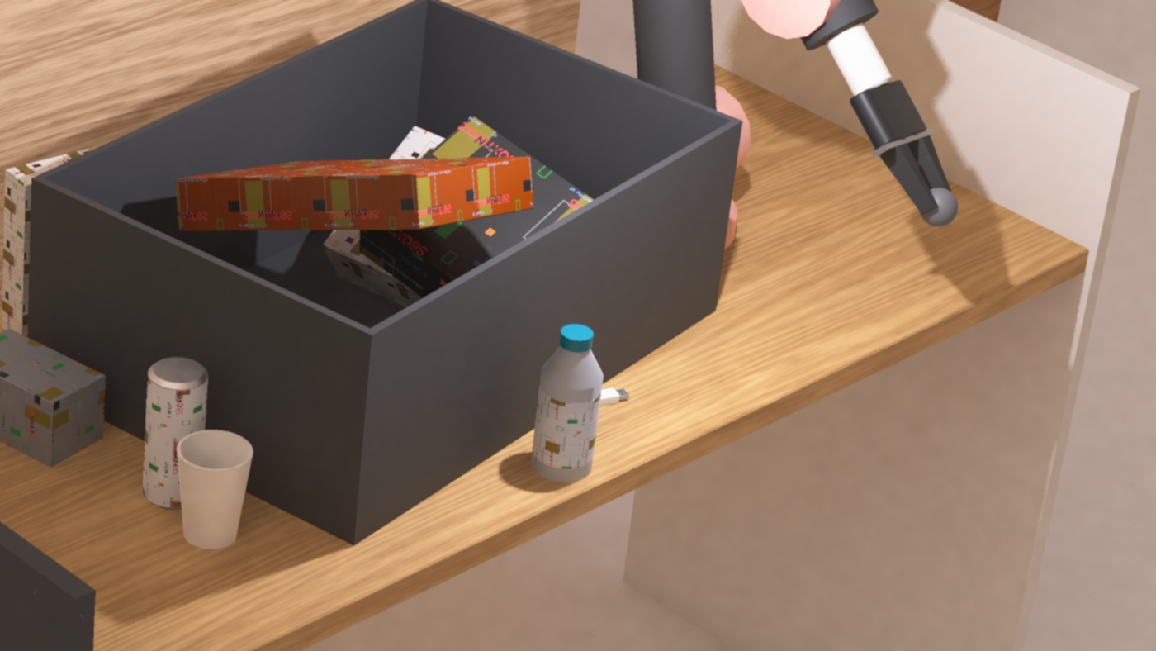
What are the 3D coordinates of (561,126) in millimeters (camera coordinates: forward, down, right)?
(3442, -206, -17)

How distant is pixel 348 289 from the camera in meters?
3.375

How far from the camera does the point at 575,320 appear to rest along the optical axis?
124.92 inches

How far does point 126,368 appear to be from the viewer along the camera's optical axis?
10.073 ft

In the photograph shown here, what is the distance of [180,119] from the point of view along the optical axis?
10.492 ft

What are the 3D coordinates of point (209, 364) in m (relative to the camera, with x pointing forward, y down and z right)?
(3.003, 0.036, -0.334)

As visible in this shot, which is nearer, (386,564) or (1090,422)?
(386,564)

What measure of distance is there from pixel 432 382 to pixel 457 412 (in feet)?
0.225

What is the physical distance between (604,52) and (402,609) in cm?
175.0

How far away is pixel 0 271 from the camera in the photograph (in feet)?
11.674

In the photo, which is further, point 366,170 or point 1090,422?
point 1090,422

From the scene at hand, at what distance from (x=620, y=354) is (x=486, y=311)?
0.946 feet

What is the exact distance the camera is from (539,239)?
3.055 meters

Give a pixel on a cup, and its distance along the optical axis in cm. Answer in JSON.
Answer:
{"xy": [212, 486], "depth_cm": 290.7}

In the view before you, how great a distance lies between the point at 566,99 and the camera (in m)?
3.425

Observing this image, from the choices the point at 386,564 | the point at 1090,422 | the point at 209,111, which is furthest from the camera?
the point at 1090,422

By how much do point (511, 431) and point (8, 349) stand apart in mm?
478

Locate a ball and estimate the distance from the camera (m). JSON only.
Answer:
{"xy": [942, 209], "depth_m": 3.351}

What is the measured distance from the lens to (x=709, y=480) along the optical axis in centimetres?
416.6
